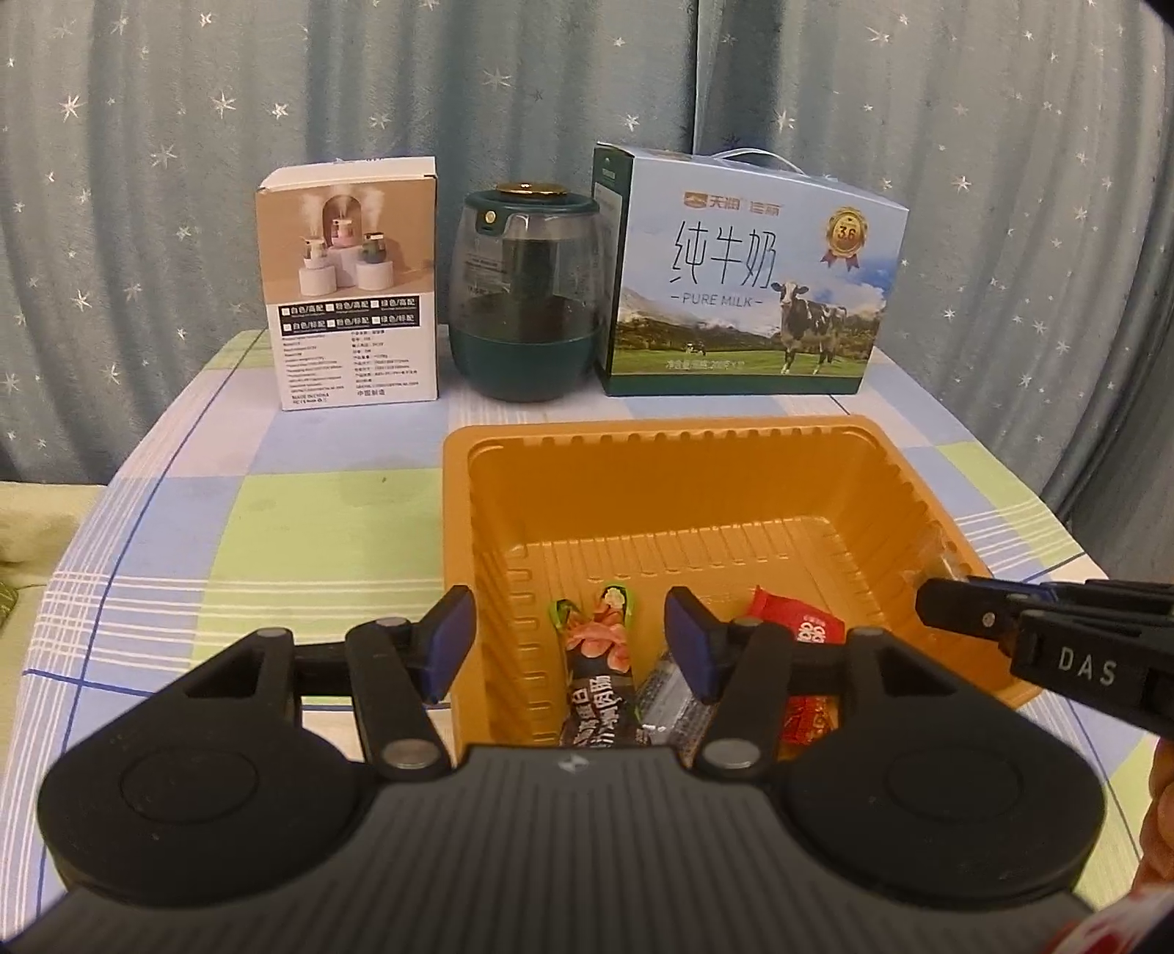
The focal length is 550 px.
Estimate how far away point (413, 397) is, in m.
0.43
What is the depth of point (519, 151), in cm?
55.7
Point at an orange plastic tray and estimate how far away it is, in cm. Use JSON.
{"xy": [661, 434], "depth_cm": 29.2}
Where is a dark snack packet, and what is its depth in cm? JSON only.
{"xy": [595, 661], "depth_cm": 21.8}
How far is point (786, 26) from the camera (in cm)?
41.4
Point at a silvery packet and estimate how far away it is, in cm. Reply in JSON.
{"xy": [665, 705], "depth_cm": 21.5}
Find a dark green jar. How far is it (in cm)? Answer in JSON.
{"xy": [525, 294], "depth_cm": 38.3}
